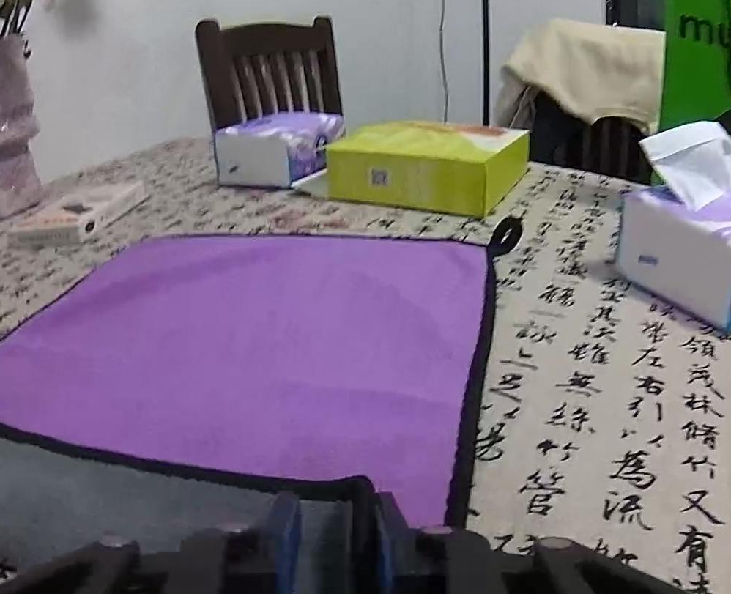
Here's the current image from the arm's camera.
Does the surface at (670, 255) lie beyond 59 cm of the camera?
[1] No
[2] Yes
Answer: 1
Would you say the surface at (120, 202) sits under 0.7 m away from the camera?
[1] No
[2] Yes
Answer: 2
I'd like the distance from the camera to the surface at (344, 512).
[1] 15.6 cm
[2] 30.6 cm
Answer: 1
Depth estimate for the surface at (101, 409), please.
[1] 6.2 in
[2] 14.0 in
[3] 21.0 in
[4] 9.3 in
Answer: 4
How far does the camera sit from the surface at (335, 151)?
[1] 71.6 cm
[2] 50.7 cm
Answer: 2
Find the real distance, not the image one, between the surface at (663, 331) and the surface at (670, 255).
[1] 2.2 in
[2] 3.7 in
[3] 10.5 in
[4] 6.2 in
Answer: 1
